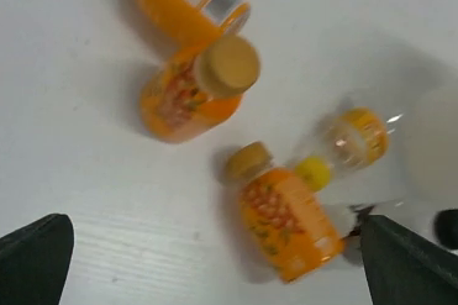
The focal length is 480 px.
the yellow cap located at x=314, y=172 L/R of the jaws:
Right.
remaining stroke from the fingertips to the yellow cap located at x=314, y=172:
0.20m.
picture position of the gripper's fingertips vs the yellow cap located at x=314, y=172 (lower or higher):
Lower.
